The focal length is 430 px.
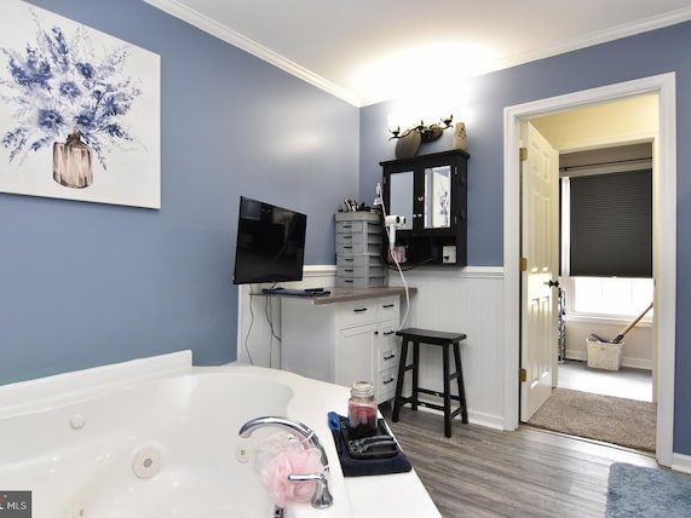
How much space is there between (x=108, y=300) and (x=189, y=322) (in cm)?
46

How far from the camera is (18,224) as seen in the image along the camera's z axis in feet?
5.60

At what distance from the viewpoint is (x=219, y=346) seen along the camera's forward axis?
99.0 inches

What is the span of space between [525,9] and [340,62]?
118 cm

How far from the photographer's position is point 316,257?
3232 mm

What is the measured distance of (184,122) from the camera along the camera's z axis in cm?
231

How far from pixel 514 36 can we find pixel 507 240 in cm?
127

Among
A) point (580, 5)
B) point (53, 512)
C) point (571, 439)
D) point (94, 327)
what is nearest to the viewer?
point (53, 512)

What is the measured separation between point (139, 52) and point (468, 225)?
2303 millimetres

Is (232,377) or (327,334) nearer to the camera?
(232,377)

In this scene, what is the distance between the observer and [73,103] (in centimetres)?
186

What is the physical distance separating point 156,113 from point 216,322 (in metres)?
1.17

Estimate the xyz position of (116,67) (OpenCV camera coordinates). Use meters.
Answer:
(-1.08, -0.90, 2.01)

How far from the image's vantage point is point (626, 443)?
8.94 feet

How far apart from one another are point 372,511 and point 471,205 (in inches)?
96.0

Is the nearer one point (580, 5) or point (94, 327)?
point (94, 327)

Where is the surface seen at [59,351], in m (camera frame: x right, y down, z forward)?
(-1.23, 0.40, 1.82)

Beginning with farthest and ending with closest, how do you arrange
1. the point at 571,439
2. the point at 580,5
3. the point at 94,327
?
the point at 571,439 > the point at 580,5 > the point at 94,327

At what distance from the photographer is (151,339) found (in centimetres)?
216

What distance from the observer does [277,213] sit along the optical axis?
2.50 metres

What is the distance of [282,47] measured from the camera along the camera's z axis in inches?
109

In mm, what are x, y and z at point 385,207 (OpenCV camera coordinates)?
(311, -404, 3393)
